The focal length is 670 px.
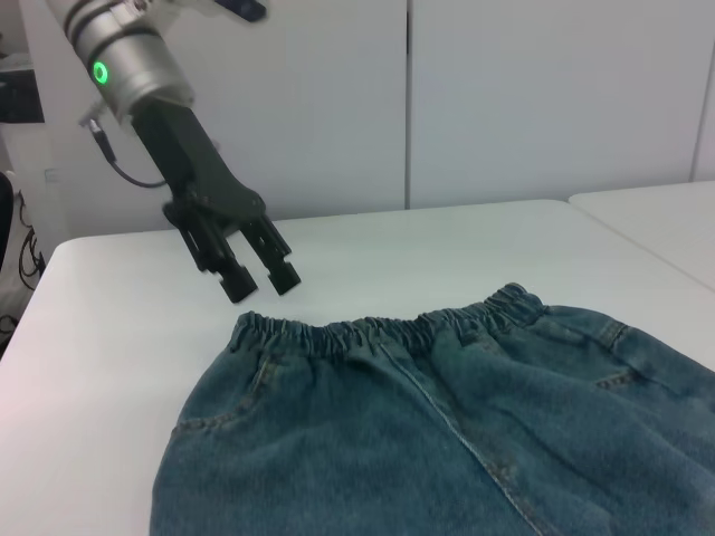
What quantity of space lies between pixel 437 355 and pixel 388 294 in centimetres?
14.1

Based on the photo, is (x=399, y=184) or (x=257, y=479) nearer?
(x=257, y=479)

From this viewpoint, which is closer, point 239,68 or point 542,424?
point 542,424

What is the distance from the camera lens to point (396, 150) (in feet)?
2.67

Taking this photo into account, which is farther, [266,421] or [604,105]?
[604,105]

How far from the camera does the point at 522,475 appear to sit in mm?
367

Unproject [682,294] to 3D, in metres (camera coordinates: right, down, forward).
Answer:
(0.281, 0.022, 0.605)

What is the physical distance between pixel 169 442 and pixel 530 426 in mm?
219

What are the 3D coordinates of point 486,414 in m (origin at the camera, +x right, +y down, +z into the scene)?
(0.077, 0.091, 0.426)

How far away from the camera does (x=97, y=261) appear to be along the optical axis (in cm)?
69.5

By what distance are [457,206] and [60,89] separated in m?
0.47

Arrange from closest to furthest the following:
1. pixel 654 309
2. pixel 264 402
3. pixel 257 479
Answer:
pixel 257 479
pixel 264 402
pixel 654 309

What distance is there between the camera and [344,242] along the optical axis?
737mm

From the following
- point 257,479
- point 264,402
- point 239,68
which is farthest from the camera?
point 239,68

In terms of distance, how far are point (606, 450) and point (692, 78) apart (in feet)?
2.12

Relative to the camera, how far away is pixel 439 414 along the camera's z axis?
1.343 ft

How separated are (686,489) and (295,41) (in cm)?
58.2

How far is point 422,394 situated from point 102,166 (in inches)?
19.96

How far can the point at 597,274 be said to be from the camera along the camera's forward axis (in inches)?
25.56

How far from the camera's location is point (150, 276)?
66.1 centimetres

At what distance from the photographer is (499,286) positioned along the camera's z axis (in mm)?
626

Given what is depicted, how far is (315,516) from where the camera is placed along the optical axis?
356mm

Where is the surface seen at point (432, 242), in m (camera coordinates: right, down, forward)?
(0.074, -0.029, 0.732)
